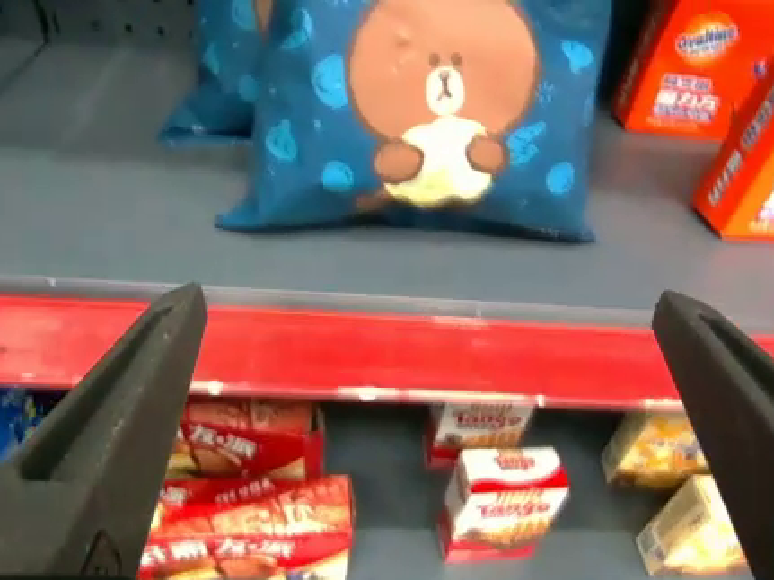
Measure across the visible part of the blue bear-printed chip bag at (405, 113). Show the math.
Actual size ≈ 16.5 cm
Endpoints: (255, 109), (591, 120)
Size in the image = √((591 − 255)² + (120 − 109)²) = 336 px
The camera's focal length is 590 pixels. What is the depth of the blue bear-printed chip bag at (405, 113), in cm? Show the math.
Distance = focal length × actual size / size in the image = 590 × 16.5 / 336 = 29.0 cm
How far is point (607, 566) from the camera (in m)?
0.63
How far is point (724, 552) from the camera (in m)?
0.59
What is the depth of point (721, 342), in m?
0.11
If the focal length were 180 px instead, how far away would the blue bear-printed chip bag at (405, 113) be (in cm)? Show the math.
Distance = focal length × actual size / size in the image = 180 × 16.5 / 336 = 8.8 cm
